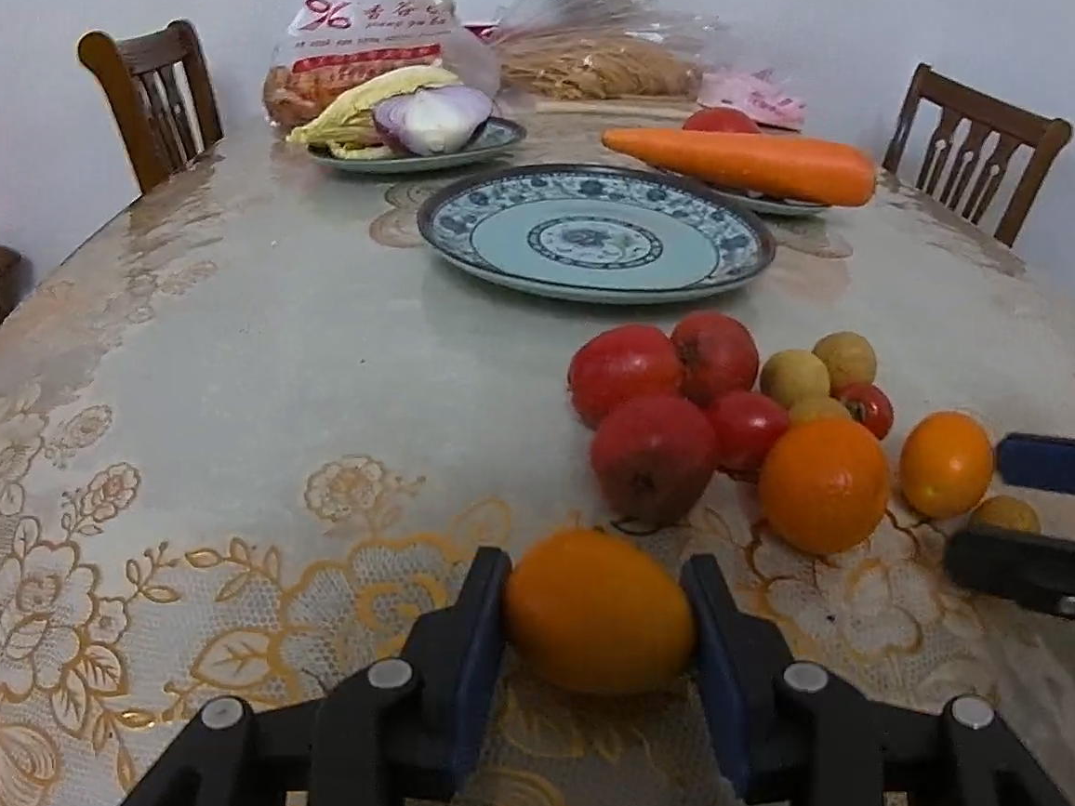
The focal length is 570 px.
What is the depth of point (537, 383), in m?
0.191
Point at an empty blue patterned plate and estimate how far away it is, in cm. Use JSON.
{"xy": [597, 243], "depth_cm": 27.6}
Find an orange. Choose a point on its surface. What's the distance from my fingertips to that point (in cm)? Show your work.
Where the fingertips would meet: at (590, 570), depth ≈ 13.1 cm
Orange: at (599, 612), depth ≈ 9.5 cm
Ahead = object depth - fingertip depth = 9.5 - 13.1 = -3.6 cm
Right of the fingertips ≈ 0.2 cm
Down from the fingertips ≈ -0.2 cm
Distance = √(ahead² + right² + down²) = √((-3.6)² + 0.2² + (-0.2)²) = 3.6 cm
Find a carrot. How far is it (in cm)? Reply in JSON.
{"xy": [741, 164], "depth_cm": 33.1}
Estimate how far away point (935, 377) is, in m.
0.223
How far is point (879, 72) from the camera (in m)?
1.176
